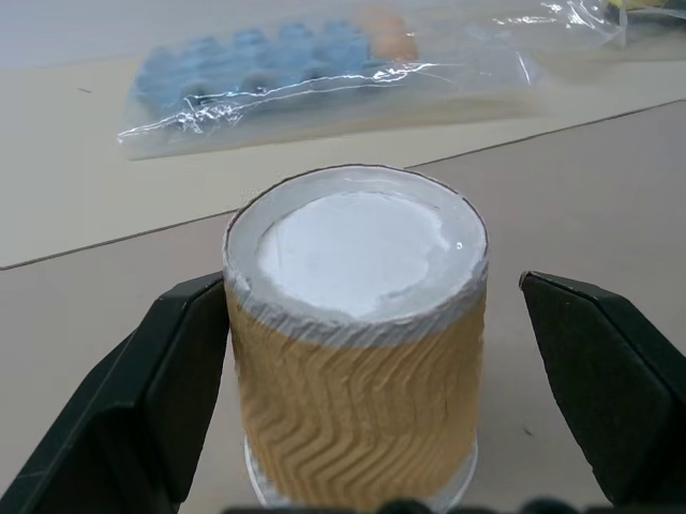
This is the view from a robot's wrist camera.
(1) Between the paper cup at (356, 343) and the bagged blue tray at (269, 65), which is at greater depth?
Solution: The bagged blue tray, it's more distant.
(2) Between pixel (179, 467) and pixel (265, 44), which is at greater depth?
Solution: Pixel (265, 44), it's more distant.
(3) Between pixel (614, 448) and pixel (426, 221), which is at greater depth?
Solution: Pixel (426, 221), it's more distant.
